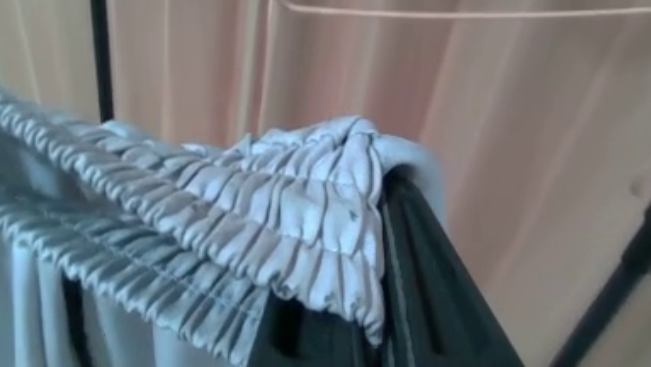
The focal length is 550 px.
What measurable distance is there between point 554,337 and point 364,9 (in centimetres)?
64.2

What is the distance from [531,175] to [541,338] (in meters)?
0.335

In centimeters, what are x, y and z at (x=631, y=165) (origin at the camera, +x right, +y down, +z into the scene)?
(41.6, -2.4, 75.3)

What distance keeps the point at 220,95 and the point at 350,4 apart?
0.339 metres

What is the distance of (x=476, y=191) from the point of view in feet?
2.932

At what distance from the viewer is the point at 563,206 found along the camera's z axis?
824mm

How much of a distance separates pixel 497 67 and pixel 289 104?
370 millimetres

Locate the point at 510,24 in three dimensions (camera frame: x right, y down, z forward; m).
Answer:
(0.246, -0.210, 0.742)

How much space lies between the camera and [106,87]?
1.141 m

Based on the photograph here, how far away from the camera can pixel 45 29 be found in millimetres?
1178

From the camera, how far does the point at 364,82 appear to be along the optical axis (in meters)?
0.896

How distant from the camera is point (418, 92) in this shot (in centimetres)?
85.6

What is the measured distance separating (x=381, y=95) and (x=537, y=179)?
0.889ft

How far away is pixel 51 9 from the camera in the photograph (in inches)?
44.65

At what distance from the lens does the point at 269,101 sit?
1.014 metres

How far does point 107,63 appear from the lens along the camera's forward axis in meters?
1.103

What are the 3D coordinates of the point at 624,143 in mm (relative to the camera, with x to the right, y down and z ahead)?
(398, -53, 739)

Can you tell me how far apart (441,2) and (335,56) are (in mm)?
196
